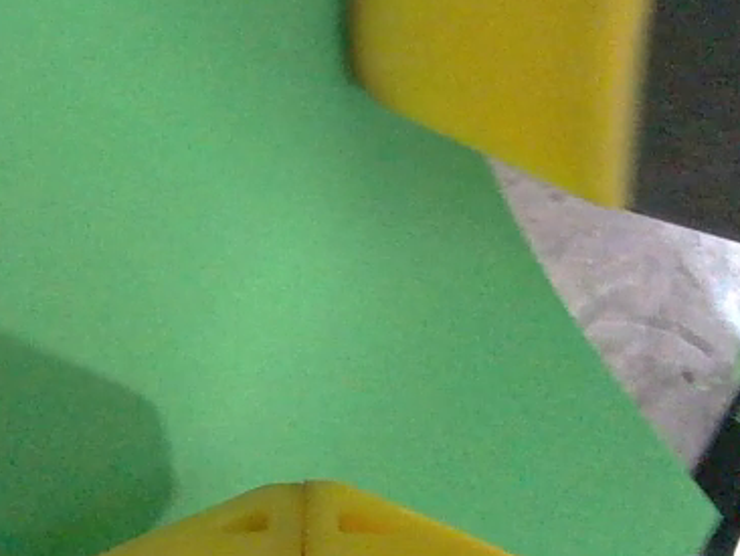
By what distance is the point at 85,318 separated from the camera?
8.2cm

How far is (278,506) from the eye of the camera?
0.275 ft

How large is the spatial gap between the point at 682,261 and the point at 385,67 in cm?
17.3

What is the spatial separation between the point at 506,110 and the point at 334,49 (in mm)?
26

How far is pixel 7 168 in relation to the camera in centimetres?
7.2

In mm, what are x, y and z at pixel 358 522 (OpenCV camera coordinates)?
(-1, 25, 83)

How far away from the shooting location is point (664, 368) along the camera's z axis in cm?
25.5

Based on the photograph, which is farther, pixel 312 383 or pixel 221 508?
pixel 312 383

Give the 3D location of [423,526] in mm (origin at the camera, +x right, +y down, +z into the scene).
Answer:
(5, 24, 81)

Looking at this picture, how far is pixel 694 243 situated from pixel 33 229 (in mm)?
225

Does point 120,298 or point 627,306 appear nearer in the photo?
point 120,298

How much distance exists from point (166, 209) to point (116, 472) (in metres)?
0.030

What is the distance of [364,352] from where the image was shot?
0.121 meters

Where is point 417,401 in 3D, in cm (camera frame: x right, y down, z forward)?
(0.7, 2.0, 13.3)

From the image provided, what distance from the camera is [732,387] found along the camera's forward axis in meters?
0.333

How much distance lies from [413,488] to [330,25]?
7.5cm

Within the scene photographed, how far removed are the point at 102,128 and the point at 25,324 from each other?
0.022m

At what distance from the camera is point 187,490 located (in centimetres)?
9.7

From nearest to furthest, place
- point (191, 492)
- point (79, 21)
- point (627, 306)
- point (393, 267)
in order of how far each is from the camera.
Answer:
point (79, 21), point (191, 492), point (393, 267), point (627, 306)

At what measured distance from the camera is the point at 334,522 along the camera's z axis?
0.081 m

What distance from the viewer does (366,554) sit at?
7.4cm

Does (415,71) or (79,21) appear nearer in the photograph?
(79,21)

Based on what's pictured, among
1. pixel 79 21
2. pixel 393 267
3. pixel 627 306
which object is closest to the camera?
pixel 79 21
